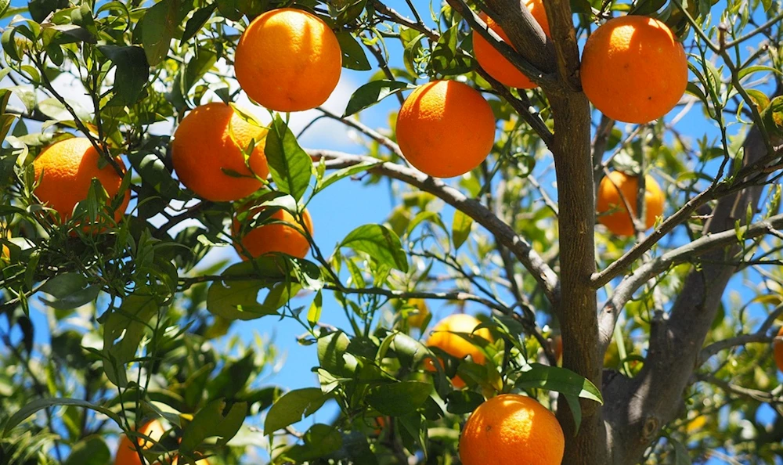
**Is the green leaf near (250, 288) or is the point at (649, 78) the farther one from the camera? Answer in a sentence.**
Between the green leaf near (250, 288) and the point at (649, 78), the object deeper in the scene is the green leaf near (250, 288).

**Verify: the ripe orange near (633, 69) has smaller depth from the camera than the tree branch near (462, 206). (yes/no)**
Yes.

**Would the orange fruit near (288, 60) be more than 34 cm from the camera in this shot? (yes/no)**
Yes.

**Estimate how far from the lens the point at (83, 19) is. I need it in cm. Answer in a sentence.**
The camera's distance to the point at (83, 19) comes out to 85 cm.

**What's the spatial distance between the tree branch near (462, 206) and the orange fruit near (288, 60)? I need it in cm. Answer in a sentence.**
The 3D distance between the tree branch near (462, 206) and the orange fruit near (288, 60) comes to 27 cm.

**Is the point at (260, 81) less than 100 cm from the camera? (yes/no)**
Yes.

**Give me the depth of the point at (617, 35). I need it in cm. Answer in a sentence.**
The range from the camera to the point at (617, 35) is 79 cm.

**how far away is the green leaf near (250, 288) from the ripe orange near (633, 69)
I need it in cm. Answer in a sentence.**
The estimated distance from the green leaf near (250, 288) to the ripe orange near (633, 69) is 37 cm.

